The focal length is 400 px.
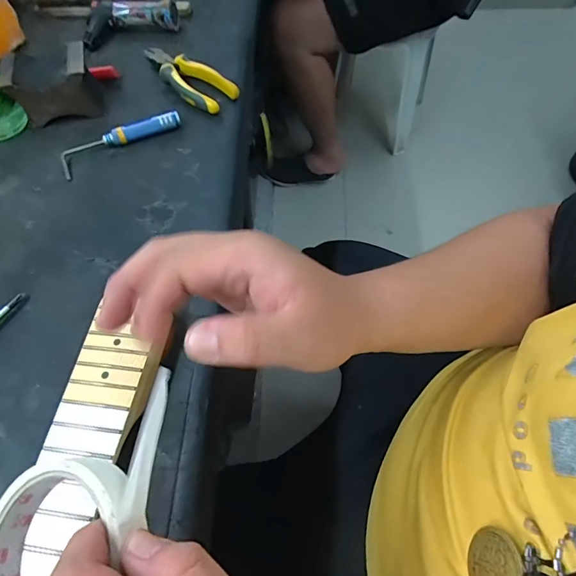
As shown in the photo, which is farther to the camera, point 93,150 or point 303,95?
point 303,95

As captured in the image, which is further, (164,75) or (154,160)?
(164,75)

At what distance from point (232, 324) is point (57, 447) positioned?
0.625 ft

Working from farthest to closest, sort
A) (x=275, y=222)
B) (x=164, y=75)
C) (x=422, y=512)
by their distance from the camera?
(x=275, y=222), (x=164, y=75), (x=422, y=512)

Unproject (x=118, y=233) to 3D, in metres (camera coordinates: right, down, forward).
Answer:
(-0.171, -0.055, 0.402)

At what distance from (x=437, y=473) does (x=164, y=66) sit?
0.54 meters

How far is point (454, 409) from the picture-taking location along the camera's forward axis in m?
0.33

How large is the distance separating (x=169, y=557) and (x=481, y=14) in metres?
2.08

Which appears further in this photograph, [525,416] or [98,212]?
[98,212]

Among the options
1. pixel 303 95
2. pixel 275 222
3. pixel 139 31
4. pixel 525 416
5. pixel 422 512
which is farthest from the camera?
pixel 275 222

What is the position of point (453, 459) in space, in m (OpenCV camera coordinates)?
(0.127, 0.131, 0.304)

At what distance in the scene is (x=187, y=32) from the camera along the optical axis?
57.5 centimetres

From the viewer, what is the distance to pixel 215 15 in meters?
0.58

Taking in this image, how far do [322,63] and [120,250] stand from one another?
2.910 ft

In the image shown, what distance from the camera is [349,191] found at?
1.45m

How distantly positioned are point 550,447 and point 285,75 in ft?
3.60

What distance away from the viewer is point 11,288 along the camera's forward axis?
0.37 metres

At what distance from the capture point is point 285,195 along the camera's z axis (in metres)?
1.40

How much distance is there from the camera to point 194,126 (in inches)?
18.64

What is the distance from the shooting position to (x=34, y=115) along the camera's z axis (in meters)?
0.47

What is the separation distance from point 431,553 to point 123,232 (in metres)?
0.38

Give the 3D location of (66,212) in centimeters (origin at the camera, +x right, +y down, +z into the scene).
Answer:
(-23.4, -8.0, 42.0)

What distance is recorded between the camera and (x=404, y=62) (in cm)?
118.1
